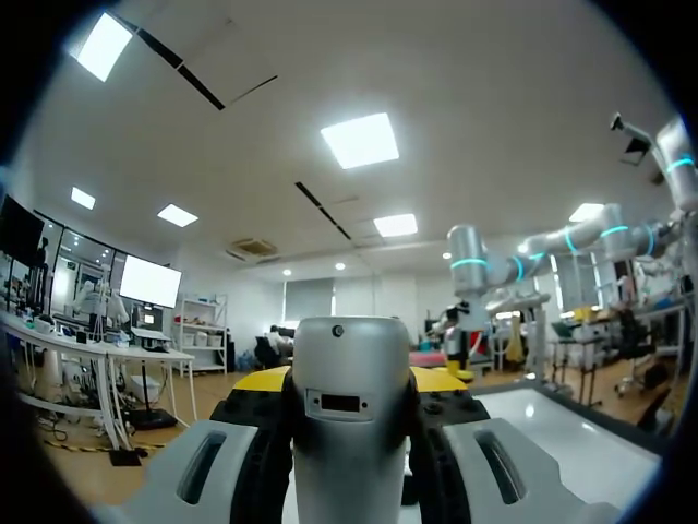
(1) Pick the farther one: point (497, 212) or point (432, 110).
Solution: point (497, 212)
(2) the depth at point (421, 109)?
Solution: 154 cm.
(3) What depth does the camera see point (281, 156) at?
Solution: Somewhere near 206 cm.
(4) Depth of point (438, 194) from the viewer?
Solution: Roughly 273 cm.
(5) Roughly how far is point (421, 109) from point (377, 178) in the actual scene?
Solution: Somewhere around 104 cm.
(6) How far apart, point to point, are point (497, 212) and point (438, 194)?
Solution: 114 cm or so.
